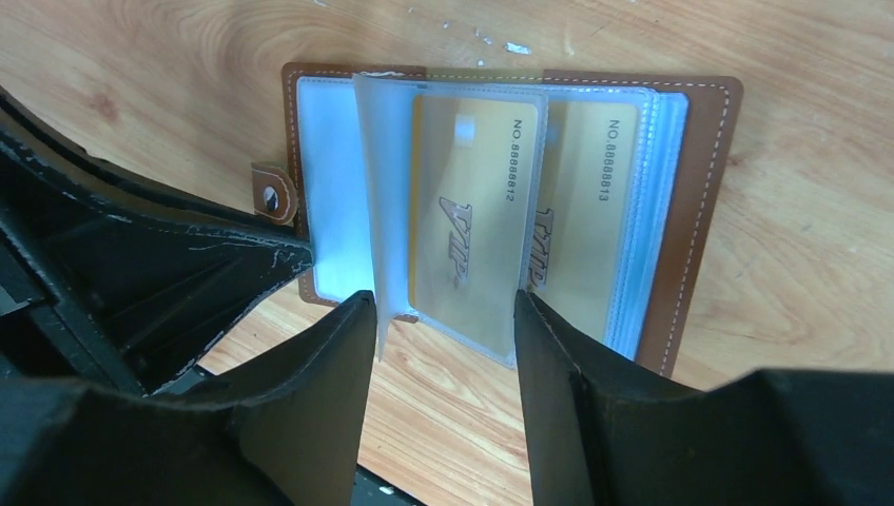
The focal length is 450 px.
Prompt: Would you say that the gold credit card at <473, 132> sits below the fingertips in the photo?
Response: no

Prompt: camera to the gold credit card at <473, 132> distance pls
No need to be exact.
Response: 152 mm

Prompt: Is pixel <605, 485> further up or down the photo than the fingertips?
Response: down

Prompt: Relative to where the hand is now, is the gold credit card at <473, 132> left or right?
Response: right

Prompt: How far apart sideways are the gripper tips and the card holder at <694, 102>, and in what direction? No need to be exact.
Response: 86 mm to the right

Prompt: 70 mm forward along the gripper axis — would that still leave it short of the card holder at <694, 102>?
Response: no

